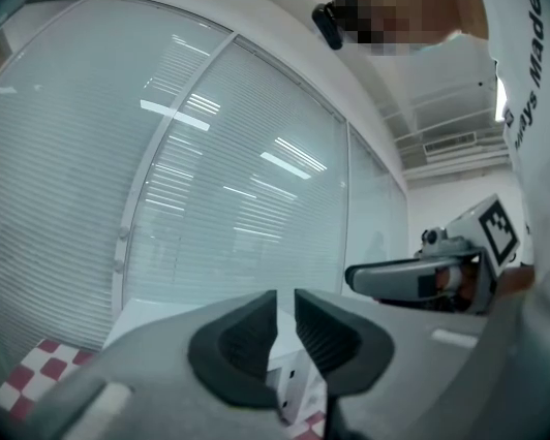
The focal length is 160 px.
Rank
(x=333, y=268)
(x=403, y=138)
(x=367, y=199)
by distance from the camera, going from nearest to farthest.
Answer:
(x=333, y=268), (x=367, y=199), (x=403, y=138)

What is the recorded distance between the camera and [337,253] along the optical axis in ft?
3.375

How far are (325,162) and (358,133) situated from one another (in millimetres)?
860

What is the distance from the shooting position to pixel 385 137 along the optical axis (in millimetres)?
2024

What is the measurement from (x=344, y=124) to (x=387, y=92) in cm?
164.4

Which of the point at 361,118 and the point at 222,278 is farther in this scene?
the point at 361,118

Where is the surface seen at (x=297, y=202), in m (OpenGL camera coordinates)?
(0.117, 0.090, -0.814)

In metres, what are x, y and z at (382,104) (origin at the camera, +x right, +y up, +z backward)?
(1.827, 1.962, -1.961)

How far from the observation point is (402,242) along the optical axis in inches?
86.34

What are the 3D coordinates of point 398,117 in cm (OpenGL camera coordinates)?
(222.7, 184.4, -203.7)

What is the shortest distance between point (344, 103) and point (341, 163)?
0.816m

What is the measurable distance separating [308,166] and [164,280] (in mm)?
896

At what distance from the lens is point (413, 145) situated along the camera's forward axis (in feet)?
8.004

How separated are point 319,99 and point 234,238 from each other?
1303mm

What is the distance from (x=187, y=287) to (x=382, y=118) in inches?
133.06

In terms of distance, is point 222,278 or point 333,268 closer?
point 222,278

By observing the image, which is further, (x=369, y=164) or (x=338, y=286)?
(x=369, y=164)

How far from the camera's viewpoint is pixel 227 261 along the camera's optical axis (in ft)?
1.867

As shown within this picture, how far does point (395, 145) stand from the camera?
2.424 meters

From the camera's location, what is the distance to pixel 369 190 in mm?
1425

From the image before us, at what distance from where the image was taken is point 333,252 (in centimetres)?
100.0

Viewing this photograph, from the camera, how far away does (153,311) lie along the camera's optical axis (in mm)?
341

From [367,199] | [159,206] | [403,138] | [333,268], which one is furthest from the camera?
[403,138]
